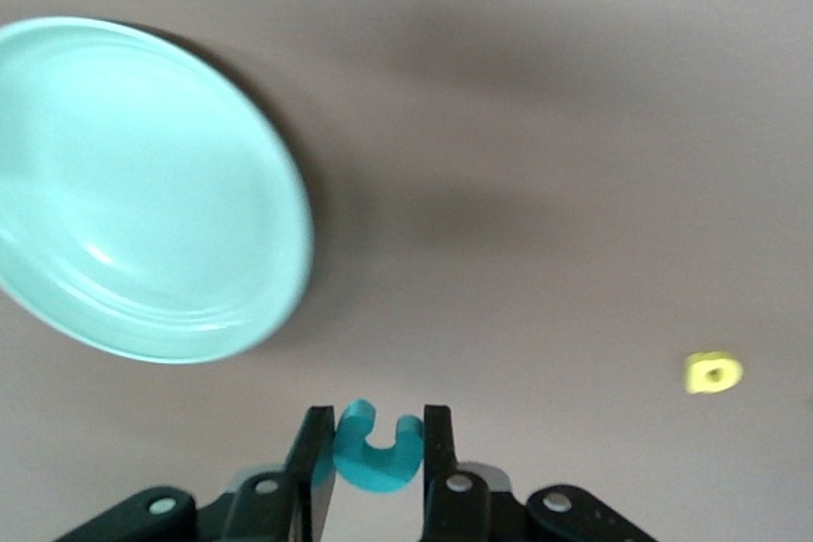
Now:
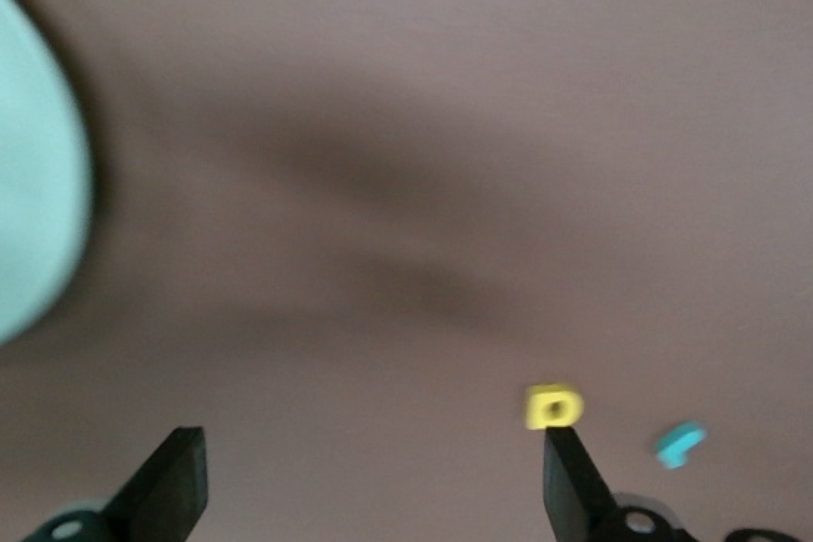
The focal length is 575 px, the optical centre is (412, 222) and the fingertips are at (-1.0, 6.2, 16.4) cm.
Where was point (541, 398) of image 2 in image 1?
[700, 366]
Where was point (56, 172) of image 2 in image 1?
[283, 200]
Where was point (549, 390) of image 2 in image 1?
[707, 358]
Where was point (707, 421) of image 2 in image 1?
out of view
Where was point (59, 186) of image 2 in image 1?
[288, 211]
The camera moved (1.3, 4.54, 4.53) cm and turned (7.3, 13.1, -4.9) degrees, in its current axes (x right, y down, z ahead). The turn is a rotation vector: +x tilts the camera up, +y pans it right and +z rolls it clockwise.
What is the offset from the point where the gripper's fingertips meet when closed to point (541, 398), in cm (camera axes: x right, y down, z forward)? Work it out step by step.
Match in image 1: (700, 366)
Lens distortion: small
With the camera's turn undone = (700, 366) rotated by (-7.3, -13.1, 4.9) degrees = (543, 450)
Parallax in y = 450 - 398 = 52 px
Pixels from centre = 450 - 222 = 228 px
Depth = (focal length · move down - pixels from centre · move ahead) / parallax = (575 · 4.54 - 228 · 4.53) / 52 = (2610.5 - 1032.84) / 52 = 1577.66 / 52 = 30.3 cm
Right of the camera = (x - centre x) · depth / focal length = (541 - 412) · 30.3 / 575 = 6.8 cm
Down from the camera = (y - centre y) · depth / focal length = (398 - 222) · 30.3 / 575 = 9.3 cm
From the fingertips = (right, down, depth) - fingertips = (6.8, 9.3, 30.3) - (-1.0, 6.2, 16.4) = (7.8, 3.1, 13.9) cm
Would closing now pinch that exact spot? no
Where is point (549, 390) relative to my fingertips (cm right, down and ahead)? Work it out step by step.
Match in image 1: (707, 358)
Lens distortion: small
With the camera's turn undone = (707, 358) rotated by (-7.3, -13.1, 4.9) degrees = (549, 442)
Parallax in y = 442 - 390 = 52 px
Pixels from centre = 442 - 222 = 220 px
Depth = (focal length · move down - pixels from centre · move ahead) / parallax = (575 · 4.54 - 220 · 4.53) / 52 = (2610.5 - 996.6) / 52 = 1613.9 / 52 = 31.0 cm
Right of the camera = (x - centre x) · depth / focal length = (549 - 412) · 31.0 / 575 = 7.4 cm
Down from the camera = (y - centre y) · depth / focal length = (390 - 222) · 31.0 / 575 = 9.1 cm
From the fingertips = (right, down, depth) - fingertips = (7.4, 9.1, 31.0) - (-1.0, 6.2, 16.4) = (8.4, 2.9, 14.6) cm
Would closing now pinch that exact spot? no
